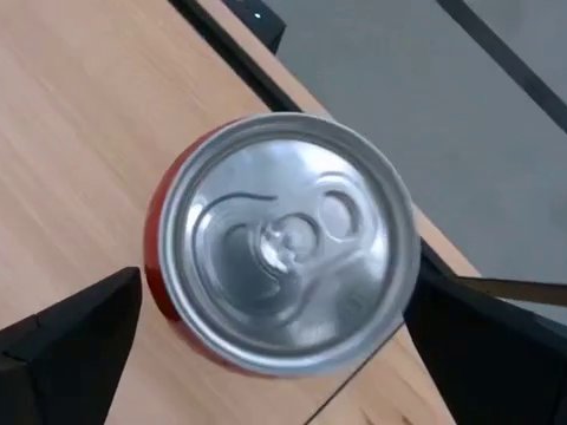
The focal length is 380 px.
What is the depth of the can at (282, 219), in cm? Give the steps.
True span: about 5.6 cm
Endpoints: (282, 113), (282, 376)
Apparent span = 376 - 113 = 263 px
Depth = focal length * true span / apparent span = 380 * 5.6 / 263 = 8.1 cm
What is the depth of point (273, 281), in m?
0.082
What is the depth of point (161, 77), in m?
0.209
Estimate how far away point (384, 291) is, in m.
0.081
